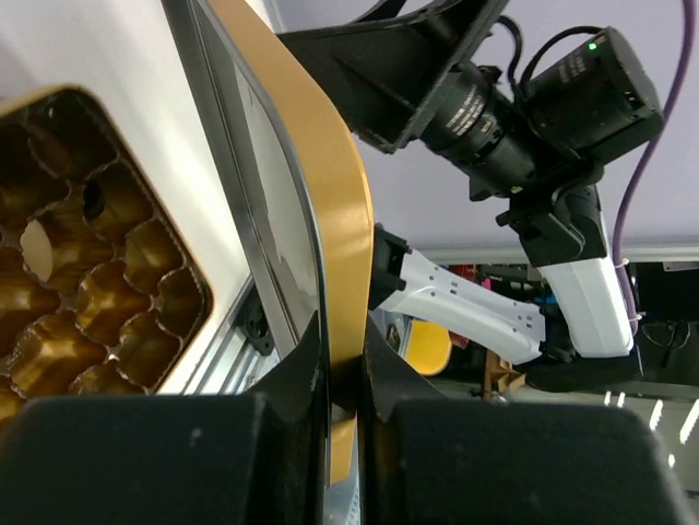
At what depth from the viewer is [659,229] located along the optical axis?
702mm

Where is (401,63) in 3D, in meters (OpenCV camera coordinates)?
(0.025, -0.100, 0.213)

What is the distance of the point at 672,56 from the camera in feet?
1.750

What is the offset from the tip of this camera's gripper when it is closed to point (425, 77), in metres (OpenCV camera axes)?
(0.041, -0.113, 0.066)

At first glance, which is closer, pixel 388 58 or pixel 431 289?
pixel 388 58

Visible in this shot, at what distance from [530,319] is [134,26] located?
48.4cm

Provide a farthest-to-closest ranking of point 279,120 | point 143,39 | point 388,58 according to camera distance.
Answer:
point 143,39 → point 388,58 → point 279,120

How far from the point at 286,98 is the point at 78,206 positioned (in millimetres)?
205

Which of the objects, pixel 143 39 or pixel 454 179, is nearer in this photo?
pixel 143 39

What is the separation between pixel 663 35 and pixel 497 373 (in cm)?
271.3

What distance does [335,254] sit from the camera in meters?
0.097

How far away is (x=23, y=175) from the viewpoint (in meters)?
0.228

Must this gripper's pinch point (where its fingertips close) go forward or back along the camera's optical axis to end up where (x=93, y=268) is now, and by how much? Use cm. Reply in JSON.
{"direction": "forward", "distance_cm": 10.4}

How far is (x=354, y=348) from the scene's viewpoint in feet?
0.349

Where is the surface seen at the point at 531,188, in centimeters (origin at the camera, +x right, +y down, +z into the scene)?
(13.2, -5.5, 31.1)

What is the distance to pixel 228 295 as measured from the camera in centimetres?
44.0

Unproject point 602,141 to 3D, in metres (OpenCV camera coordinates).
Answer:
(0.158, -0.077, 0.267)

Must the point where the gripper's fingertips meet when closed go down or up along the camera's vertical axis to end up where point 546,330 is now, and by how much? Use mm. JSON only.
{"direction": "down", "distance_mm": 58}

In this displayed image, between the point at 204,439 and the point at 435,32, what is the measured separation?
0.220m

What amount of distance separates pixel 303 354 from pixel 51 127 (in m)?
0.228

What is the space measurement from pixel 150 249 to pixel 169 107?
0.142 metres

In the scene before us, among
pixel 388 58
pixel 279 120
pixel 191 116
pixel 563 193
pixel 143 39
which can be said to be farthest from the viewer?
pixel 191 116

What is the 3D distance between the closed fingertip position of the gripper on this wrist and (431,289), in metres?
0.329

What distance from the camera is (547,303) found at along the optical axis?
1.691 ft

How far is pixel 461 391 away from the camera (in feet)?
9.978

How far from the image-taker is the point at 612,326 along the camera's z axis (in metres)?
0.423

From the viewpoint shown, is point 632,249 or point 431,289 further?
point 632,249
